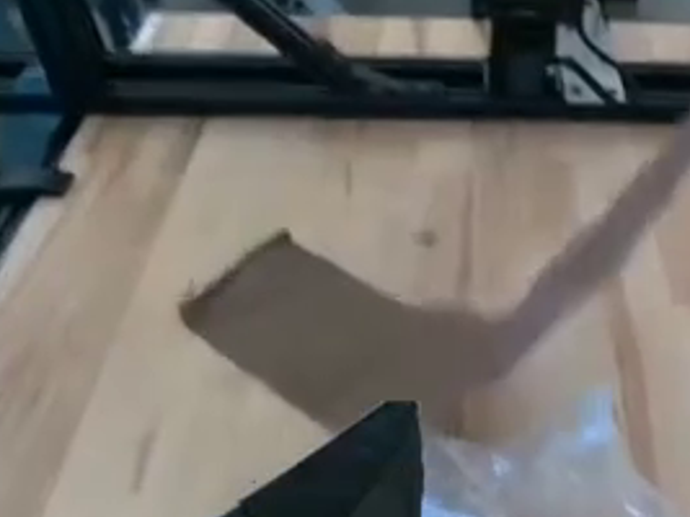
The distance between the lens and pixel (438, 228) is 0.605 m.
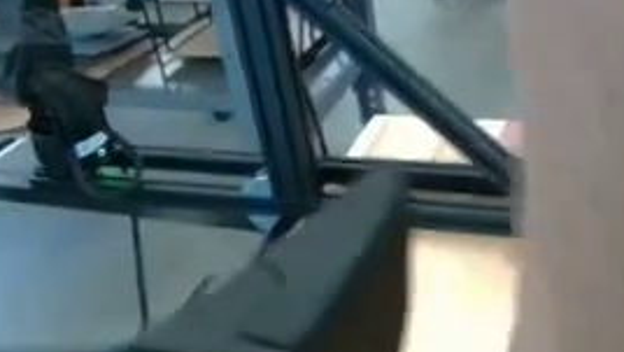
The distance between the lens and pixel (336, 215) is 0.087 m.
